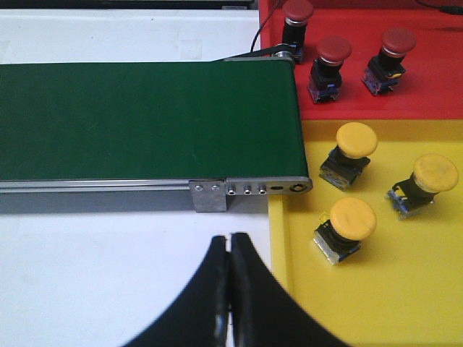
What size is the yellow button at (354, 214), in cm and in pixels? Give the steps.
Real size ≈ 3.7 cm
Edges: (343, 237), (362, 200)
Apparent size = √((362 − 343)² + (237 − 200)²) = 42 px
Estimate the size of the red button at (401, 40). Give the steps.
Real size ≈ 3.5 cm
Edges: (382, 40), (415, 40)
Apparent size = 415 − 382 = 33 px
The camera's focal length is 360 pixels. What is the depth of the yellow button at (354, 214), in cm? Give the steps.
Distance from the camera = focal length × real size ÷ apparent size = 360 × 3.7 ÷ 42 = 31.7 cm
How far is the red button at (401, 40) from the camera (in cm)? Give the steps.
Distance from the camera = focal length × real size ÷ apparent size = 360 × 3.5 ÷ 33 = 38.2 cm
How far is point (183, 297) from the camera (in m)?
0.077
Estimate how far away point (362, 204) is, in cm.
30.3
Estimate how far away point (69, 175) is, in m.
0.328
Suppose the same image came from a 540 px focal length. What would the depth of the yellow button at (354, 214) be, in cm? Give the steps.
Distance from the camera = focal length × real size ÷ apparent size = 540 × 3.7 ÷ 42 = 47.6 cm
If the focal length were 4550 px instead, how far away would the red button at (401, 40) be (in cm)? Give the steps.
Distance from the camera = focal length × real size ÷ apparent size = 4550 × 3.5 ÷ 33 = 482.6 cm
